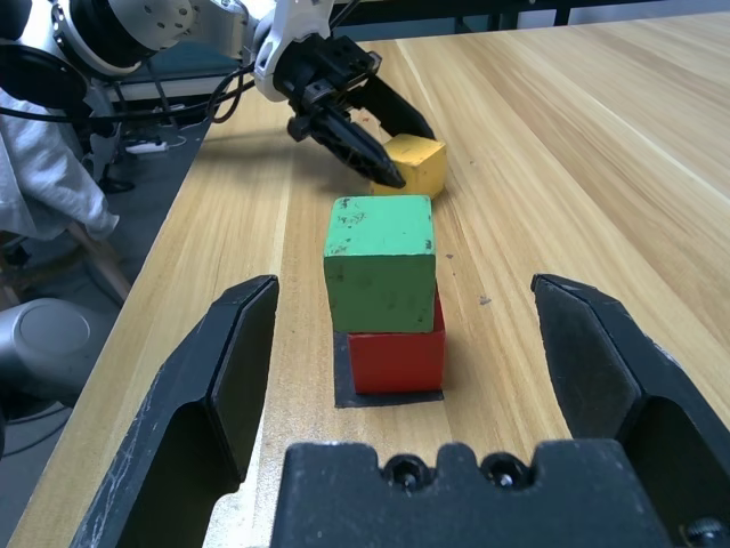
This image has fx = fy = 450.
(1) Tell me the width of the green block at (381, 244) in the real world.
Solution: 3.8 cm
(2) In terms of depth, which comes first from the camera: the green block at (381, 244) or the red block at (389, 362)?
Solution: The green block
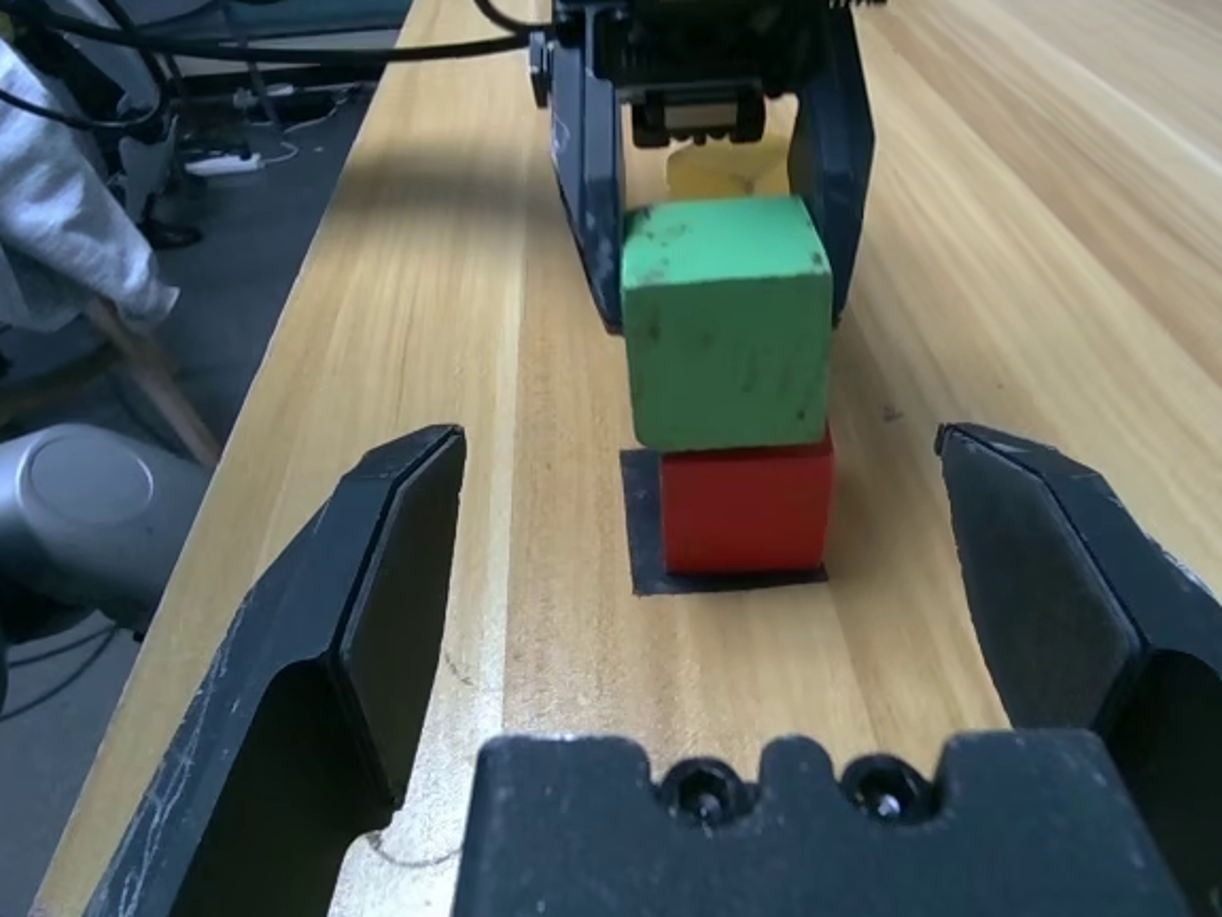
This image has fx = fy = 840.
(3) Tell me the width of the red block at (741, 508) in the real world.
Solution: 3.9 cm
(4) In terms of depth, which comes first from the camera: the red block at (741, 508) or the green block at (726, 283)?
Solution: The green block
